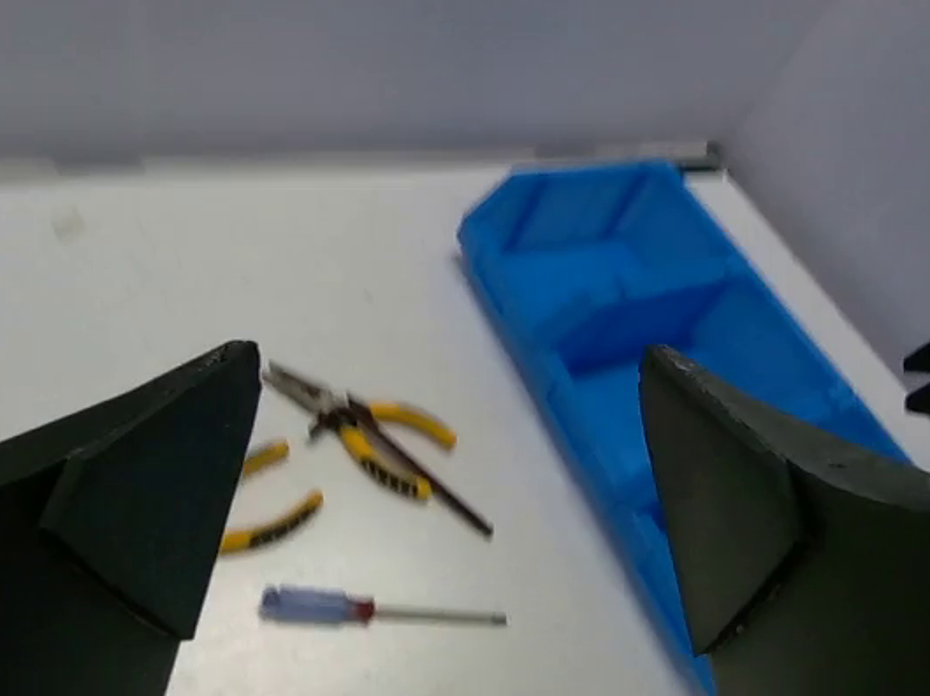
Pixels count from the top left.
Query: Which way is the red-blue screwdriver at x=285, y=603 from the fingertips, left or right, and how far? Reply in plain English.
Result: It's 11.6 cm left.
Query: Distance between end-effector fingertips and the yellow-handled pliers at x=239, y=538? Reply in plain English.
Result: Around 38.4 cm to the yellow-handled pliers at x=239, y=538.
Query: Along the approach direction, how far is the red-blue screwdriver past the fingertips? Reply in plain English.
Result: 3.9 cm forward.
